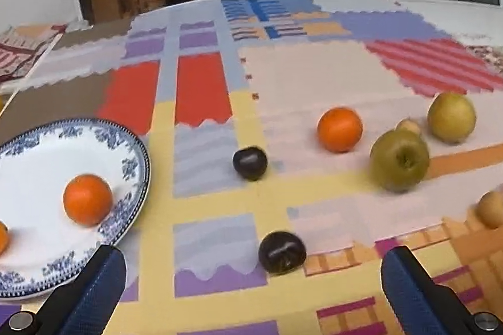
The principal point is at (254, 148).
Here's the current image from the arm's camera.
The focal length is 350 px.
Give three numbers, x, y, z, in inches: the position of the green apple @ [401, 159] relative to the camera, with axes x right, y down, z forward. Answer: [4.4, 0.1, 9.8]
